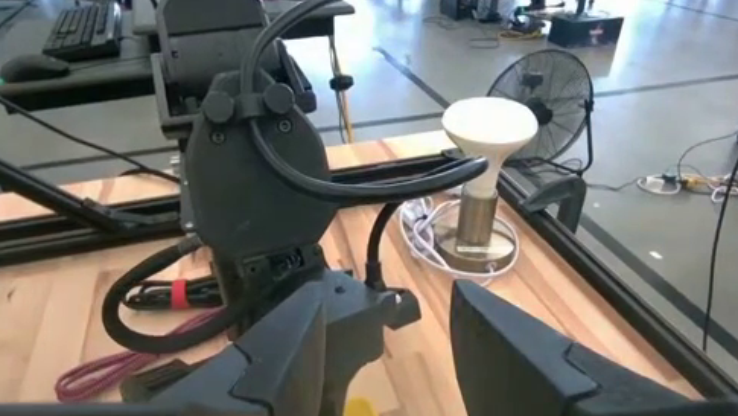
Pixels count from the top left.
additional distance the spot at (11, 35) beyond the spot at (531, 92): 7 feet
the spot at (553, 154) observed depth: 8 feet
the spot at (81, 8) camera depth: 4 feet
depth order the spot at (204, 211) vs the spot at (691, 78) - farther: the spot at (691, 78)
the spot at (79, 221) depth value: 2 feet
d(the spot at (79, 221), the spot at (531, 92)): 7 feet
